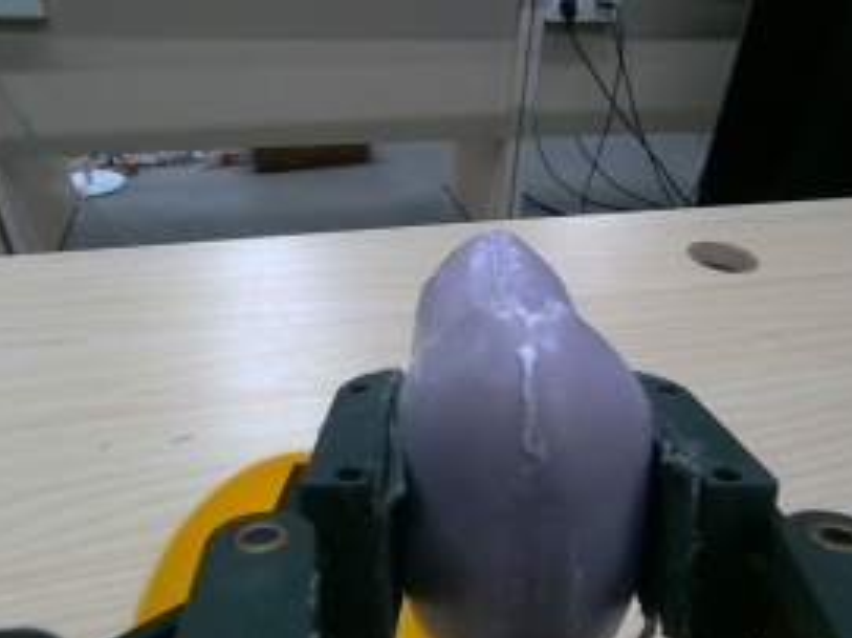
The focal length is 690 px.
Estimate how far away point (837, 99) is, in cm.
137.3
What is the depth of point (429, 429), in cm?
8.2
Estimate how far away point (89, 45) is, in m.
1.426
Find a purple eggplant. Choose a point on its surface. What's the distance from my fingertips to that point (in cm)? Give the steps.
Where the fingertips would meet: at (511, 422), depth: about 11.4 cm
Purple eggplant: at (520, 473), depth: about 7.4 cm
Forward = object depth - fingertip depth = 7.4 - 11.4 = -4.0 cm
Right of the fingertips: about -0.2 cm
Down from the fingertips: about 0.3 cm
Total distance = sqrt(forward^2 + right^2 + down^2) = sqrt((-4.0)^2 + (-0.2)^2 + 0.3^2) = 4.0 cm
